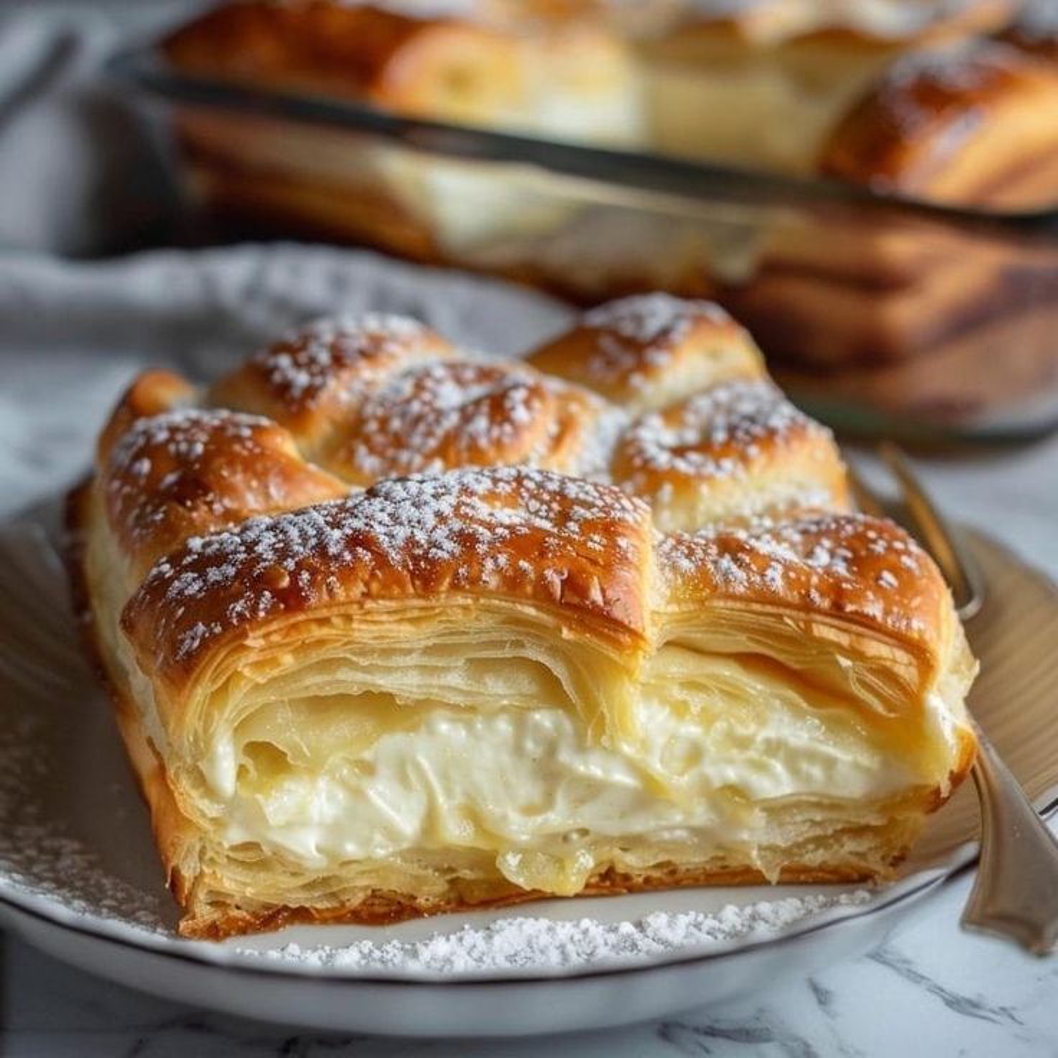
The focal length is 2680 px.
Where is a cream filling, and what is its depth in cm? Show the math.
Pixel: (541, 788)
Endpoints: (224, 805), (909, 771)
Span in pixels = √((909 − 224)² + (805 − 771)²) = 686 px
Physical span ≈ 8.7 cm
Distance from the camera = focal length × physical span / span in pixels = 2680 × 8.7 / 686 = 34.0 cm
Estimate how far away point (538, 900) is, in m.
0.342
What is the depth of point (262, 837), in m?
0.332
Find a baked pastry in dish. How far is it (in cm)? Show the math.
Pixel: (511, 626)
Endpoints: (86, 597), (971, 661)
Span in pixels = √((971 − 86)² + (661 − 597)²) = 887 px
Physical span ≈ 11.3 cm
Distance from the camera = focal length × physical span / span in pixels = 2680 × 11.3 / 887 = 34.1 cm
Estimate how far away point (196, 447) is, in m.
0.364
